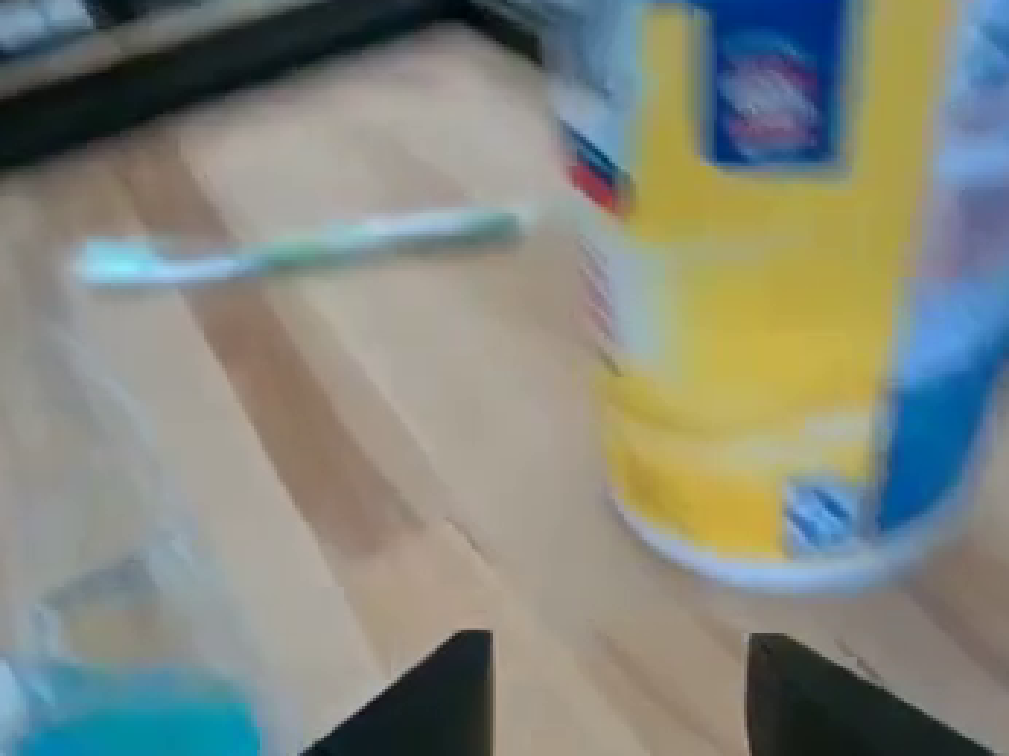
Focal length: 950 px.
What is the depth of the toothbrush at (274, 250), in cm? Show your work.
Actual size ≈ 20.7 cm
Opposite edges: (76, 268), (526, 229)
Size in the image = √((526 − 76)² + (268 − 229)²) = 452 px
Distance = focal length × actual size ÷ size in the image = 950 × 20.7 ÷ 452 = 43.5 cm
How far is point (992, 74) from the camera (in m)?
0.16
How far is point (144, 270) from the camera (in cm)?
41.6
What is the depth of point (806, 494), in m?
0.22
